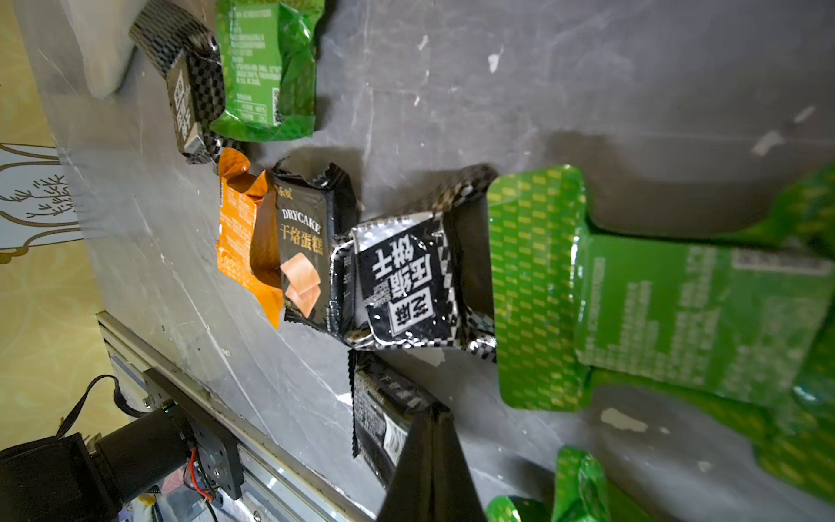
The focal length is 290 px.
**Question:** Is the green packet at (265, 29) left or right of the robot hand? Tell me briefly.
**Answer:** left

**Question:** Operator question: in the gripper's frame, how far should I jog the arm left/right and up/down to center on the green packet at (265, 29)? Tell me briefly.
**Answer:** The gripper should go 62 mm left and 112 mm up.

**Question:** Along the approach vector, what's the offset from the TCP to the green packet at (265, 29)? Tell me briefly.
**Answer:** Around 76 mm forward.

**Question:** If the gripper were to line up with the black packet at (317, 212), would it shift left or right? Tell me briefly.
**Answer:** Left, judging by the image.

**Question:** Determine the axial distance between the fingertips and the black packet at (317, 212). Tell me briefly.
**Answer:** Roughly 49 mm.

